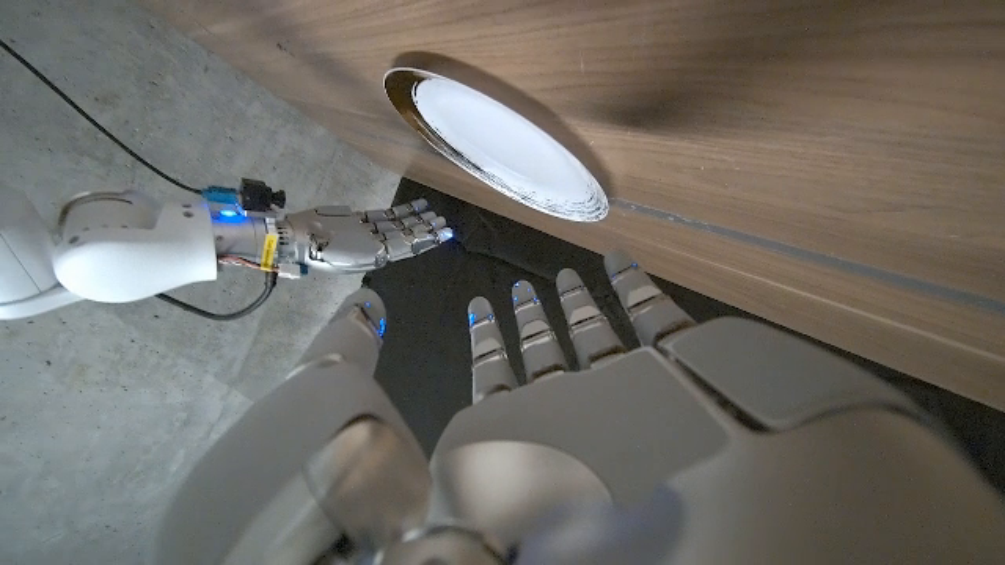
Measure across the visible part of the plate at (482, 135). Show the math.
True span ~ 25.4 cm
Opposite edges: (386, 74), (604, 213)
Span in pixels = sqrt((604 - 386)**2 + (213 - 74)**2) = 259 px
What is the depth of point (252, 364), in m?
1.104
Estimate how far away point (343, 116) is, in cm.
68.3
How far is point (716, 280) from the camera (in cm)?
45.4
